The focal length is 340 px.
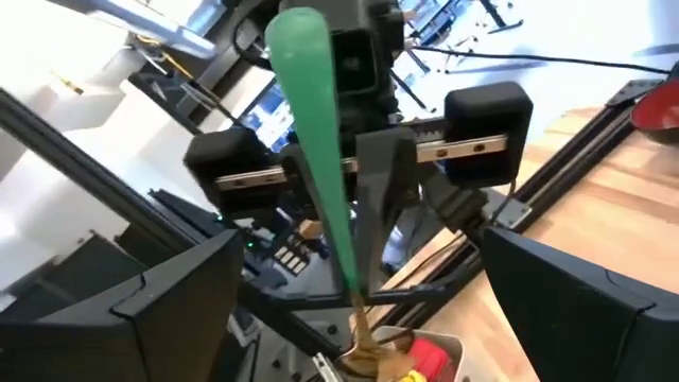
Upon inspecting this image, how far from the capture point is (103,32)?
3.451 meters

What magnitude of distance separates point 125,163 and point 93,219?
24.75 inches

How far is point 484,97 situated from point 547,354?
0.416 ft

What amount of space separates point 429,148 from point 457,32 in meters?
4.673

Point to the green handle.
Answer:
(316,126)

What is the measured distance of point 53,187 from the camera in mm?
3318

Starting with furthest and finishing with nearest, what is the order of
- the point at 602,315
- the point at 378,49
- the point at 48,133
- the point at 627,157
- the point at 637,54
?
the point at 637,54
the point at 627,157
the point at 48,133
the point at 378,49
the point at 602,315

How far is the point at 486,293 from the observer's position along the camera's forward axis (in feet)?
1.875

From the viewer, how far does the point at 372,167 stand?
0.170m

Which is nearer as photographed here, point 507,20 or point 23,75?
point 23,75

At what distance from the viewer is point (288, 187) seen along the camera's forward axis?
21.7cm

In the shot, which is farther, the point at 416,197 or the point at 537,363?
the point at 416,197

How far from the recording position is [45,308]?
95.31 inches

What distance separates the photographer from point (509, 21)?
4099 millimetres

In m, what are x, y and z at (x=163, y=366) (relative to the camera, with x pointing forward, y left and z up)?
(0.067, 0.034, -0.035)

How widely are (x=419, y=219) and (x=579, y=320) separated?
2.338 metres

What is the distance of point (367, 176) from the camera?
16.9 cm

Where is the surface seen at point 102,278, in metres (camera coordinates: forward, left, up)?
(2.774, 1.908, -0.730)
